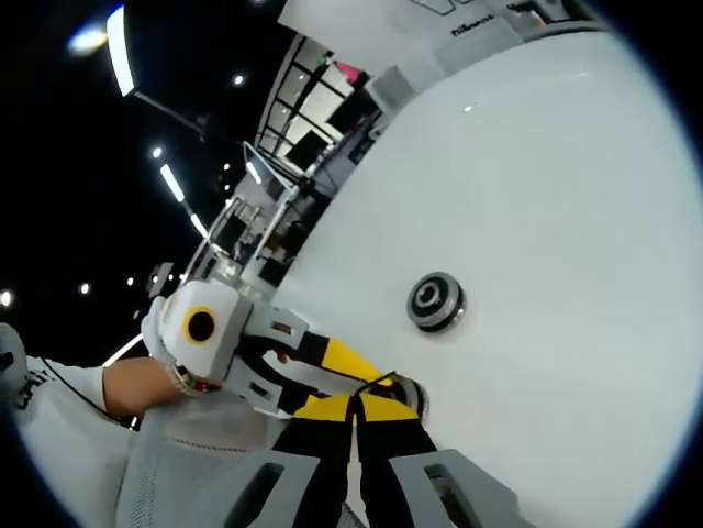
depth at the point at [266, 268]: 3744 mm
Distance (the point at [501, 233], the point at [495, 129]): 196 mm
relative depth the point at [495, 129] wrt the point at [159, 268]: -3195 mm
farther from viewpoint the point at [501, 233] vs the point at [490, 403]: the point at [501, 233]
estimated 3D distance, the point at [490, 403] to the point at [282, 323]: 151 mm
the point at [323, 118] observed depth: 3146 mm
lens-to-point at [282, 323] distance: 169 mm
